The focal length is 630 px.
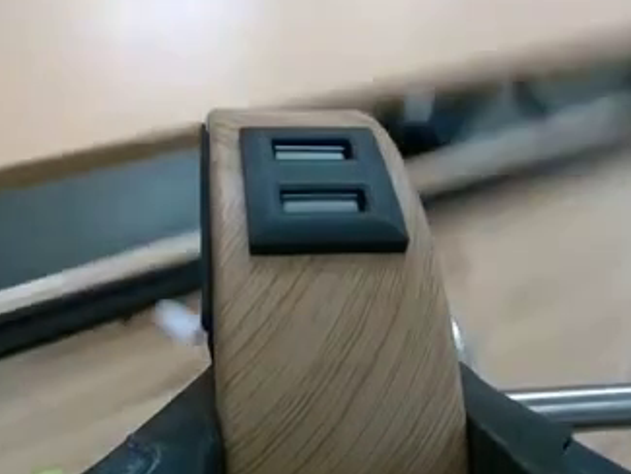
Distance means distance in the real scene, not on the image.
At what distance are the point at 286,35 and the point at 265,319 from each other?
0.542 meters

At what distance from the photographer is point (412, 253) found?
9.6 cm

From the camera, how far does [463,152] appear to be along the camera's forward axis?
1.733 ft

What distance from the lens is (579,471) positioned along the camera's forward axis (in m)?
0.065

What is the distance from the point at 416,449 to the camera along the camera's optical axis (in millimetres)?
80

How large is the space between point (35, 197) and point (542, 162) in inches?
16.24

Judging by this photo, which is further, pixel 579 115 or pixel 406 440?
pixel 579 115

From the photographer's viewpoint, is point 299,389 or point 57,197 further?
point 57,197

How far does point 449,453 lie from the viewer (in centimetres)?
8.1

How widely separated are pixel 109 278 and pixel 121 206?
0.100m

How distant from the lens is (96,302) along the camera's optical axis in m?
0.377

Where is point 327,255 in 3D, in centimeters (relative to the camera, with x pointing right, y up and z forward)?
(0.2, -0.3, 9.5)

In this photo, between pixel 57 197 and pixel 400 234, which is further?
pixel 57 197

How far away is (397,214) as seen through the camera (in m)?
0.099

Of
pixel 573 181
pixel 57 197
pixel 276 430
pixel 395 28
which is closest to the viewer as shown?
pixel 276 430

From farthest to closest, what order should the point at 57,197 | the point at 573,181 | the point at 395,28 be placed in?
1. the point at 395,28
2. the point at 573,181
3. the point at 57,197

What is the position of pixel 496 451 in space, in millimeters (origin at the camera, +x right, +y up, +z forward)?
(21, -25, 73)

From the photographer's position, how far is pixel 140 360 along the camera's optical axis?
376 mm

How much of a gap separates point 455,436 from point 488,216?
0.441 meters

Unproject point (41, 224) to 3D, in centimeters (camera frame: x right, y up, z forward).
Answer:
(-19.9, 0.9, 44.6)

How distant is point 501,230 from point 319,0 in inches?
11.63

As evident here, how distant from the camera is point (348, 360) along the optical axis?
8.5 centimetres
